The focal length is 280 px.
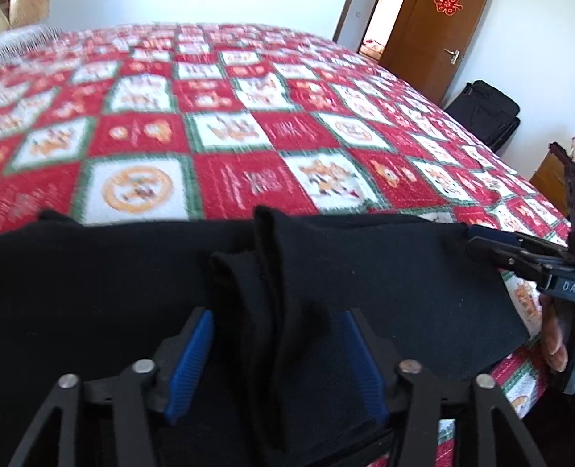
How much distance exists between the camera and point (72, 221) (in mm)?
118

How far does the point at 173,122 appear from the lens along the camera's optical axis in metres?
0.256

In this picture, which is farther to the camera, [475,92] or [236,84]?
[475,92]

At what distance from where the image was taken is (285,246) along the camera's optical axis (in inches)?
5.02

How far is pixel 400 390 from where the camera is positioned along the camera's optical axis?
6.4cm

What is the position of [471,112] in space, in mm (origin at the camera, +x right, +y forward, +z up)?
(1538, 1729, 1013)

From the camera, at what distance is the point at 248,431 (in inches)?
3.85

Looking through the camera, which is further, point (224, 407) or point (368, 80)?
point (368, 80)

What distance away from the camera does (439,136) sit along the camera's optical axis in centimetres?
51.0

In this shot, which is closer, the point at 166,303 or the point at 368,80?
the point at 166,303

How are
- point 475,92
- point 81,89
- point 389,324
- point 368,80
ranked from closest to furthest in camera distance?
point 389,324 < point 81,89 < point 368,80 < point 475,92

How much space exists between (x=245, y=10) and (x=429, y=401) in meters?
2.470

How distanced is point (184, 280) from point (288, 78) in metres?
0.448

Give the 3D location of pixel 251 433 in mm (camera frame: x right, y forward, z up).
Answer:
(-15, 98, -89)

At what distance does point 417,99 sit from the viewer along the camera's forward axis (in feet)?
2.363

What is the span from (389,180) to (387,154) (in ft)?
0.208

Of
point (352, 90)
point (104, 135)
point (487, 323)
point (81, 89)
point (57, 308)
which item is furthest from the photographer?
point (352, 90)

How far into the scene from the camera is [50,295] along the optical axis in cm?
9.4

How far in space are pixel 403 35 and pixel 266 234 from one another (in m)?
3.192

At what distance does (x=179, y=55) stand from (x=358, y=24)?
4310 millimetres

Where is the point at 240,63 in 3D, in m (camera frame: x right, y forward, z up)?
(-0.091, 0.472, 0.346)

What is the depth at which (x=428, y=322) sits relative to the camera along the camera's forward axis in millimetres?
149

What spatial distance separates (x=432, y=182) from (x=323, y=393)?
0.978ft
